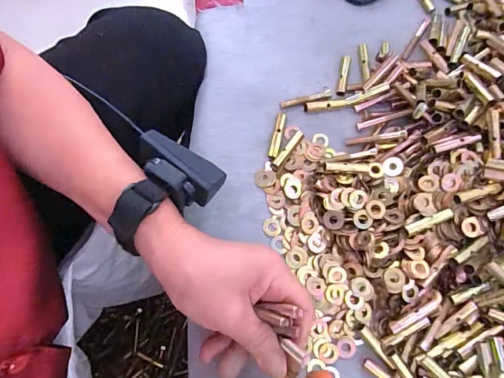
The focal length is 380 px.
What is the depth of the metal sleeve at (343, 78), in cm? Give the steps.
Opposite edges: (347, 54), (340, 96)
True size ≈ 4.3 cm
Size in the image = √((347 − 340)² + (96 − 54)²) = 43 px
Depth = focal length × true size ÷ size in the image = 380 × 4.3 ÷ 43 = 38.0 cm
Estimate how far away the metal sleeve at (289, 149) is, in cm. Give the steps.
Opposite edges: (302, 132), (273, 168)
True size ≈ 4.3 cm
Size in the image = √((302 − 273)² + (168 − 132)²) = 46 px
Depth = focal length × true size ÷ size in the image = 380 × 4.3 ÷ 46 = 35.5 cm
